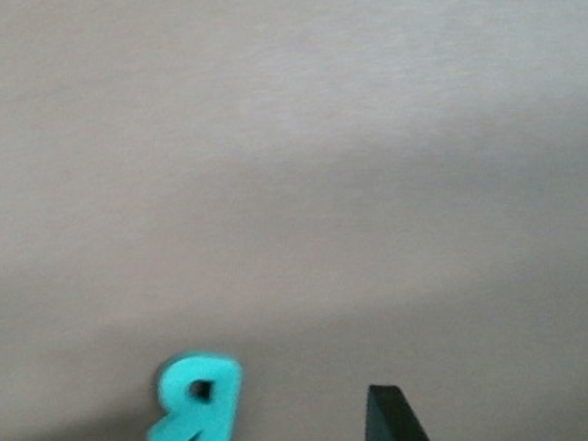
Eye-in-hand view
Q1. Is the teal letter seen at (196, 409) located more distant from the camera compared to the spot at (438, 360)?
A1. no

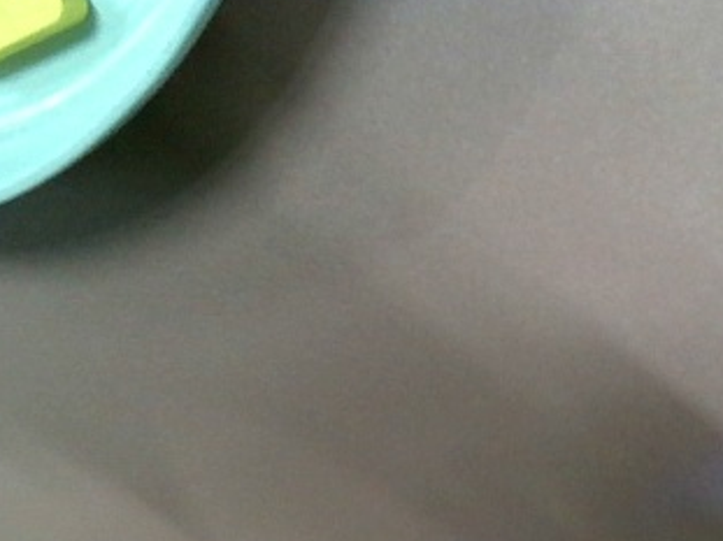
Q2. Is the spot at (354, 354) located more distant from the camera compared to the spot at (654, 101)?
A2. yes

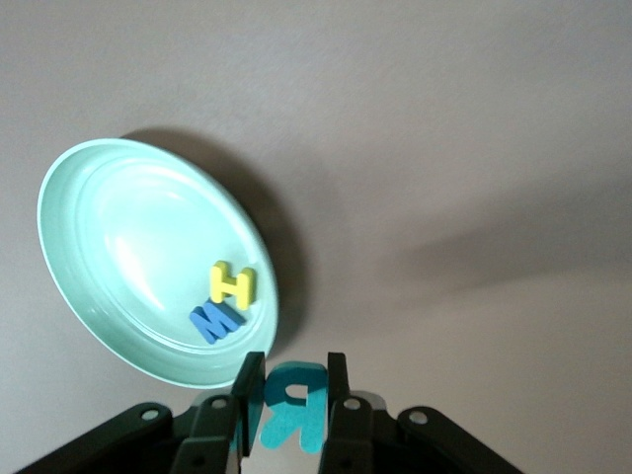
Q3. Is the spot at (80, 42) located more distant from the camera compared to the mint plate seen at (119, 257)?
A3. no

